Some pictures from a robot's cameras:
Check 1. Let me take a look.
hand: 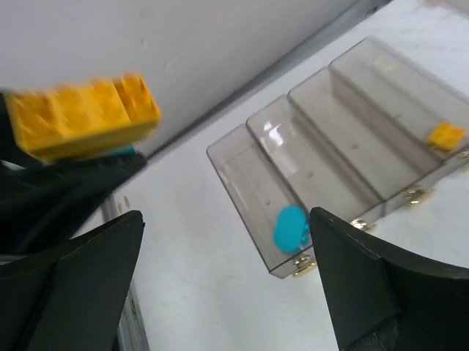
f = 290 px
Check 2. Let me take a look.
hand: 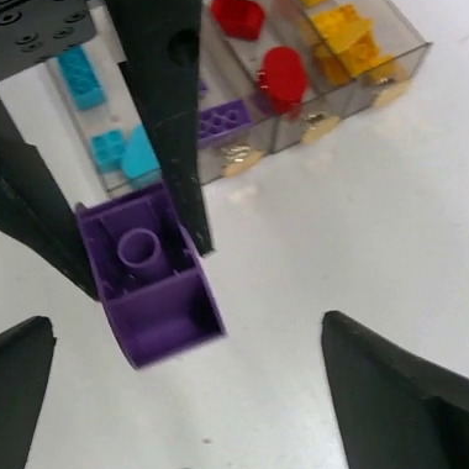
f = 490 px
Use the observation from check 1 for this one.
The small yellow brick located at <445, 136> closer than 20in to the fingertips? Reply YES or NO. YES.
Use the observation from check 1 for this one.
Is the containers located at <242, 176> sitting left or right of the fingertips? I'd say right.
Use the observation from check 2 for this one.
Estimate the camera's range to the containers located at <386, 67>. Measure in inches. It's roughly 17in from the lens.
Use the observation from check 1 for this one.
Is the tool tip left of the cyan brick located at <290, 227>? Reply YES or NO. YES.
